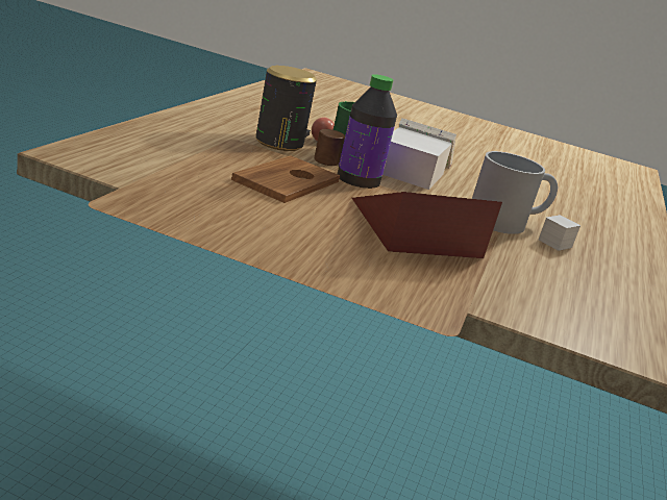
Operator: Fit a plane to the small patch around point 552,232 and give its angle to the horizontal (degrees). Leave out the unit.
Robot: 90
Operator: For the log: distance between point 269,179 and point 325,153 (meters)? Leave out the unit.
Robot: 0.150
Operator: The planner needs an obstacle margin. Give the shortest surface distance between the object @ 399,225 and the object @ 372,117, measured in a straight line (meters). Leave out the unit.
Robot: 0.041
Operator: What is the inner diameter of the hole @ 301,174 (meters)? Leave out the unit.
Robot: 0.033
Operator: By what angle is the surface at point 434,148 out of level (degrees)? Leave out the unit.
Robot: 1
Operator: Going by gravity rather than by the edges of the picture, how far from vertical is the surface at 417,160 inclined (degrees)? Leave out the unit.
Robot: 0
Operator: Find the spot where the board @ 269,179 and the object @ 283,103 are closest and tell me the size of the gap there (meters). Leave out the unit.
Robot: 0.044
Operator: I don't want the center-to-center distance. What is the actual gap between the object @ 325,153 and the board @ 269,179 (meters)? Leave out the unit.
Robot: 0.041
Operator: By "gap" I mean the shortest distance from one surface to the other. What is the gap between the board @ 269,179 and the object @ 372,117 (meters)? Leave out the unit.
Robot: 0.009
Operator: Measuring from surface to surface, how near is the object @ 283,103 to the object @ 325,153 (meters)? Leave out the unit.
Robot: 0.028
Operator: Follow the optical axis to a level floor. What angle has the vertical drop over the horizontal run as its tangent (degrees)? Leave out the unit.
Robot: 25
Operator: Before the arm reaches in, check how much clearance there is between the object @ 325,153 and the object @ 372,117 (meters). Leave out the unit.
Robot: 0.020
